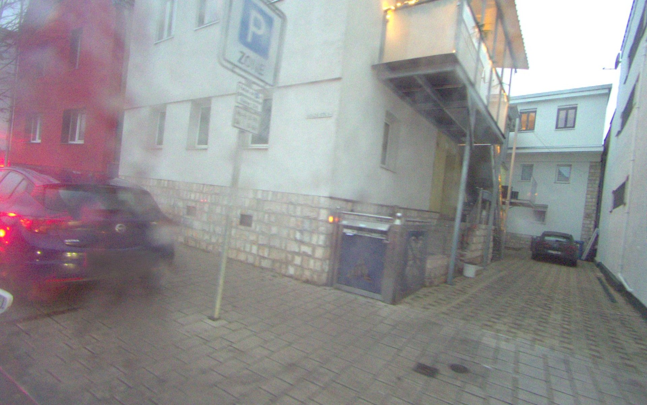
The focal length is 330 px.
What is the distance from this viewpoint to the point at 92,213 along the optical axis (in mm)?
3633

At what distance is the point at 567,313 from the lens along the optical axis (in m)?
6.28

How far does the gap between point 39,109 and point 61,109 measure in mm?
2128

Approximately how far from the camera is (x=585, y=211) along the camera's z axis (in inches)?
788

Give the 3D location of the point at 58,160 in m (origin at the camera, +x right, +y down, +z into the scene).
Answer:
(-9.78, -1.81, 12.22)

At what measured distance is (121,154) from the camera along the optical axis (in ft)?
32.9

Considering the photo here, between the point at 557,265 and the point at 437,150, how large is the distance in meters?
10.0

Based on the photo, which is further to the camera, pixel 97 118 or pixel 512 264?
pixel 512 264

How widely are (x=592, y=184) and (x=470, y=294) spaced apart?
18.9 metres

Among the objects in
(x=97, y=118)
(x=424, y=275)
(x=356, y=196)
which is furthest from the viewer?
(x=97, y=118)

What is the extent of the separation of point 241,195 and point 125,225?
3090 mm

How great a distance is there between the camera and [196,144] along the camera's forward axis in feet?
27.2

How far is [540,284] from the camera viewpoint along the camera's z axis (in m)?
9.16

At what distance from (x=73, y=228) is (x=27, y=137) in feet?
48.7

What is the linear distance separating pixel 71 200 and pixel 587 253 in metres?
23.4

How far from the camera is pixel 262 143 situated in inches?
150

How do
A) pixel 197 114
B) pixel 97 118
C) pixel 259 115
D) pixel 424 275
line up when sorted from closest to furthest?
pixel 259 115 < pixel 424 275 < pixel 197 114 < pixel 97 118

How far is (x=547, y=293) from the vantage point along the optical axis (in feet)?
25.7

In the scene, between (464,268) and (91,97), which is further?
(91,97)

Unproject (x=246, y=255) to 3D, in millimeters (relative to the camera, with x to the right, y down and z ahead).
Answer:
(-1586, 852, 6711)

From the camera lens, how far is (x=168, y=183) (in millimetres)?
8551

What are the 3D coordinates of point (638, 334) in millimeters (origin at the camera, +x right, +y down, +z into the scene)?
(5088, 1921, 5402)

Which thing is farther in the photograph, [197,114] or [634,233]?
[634,233]
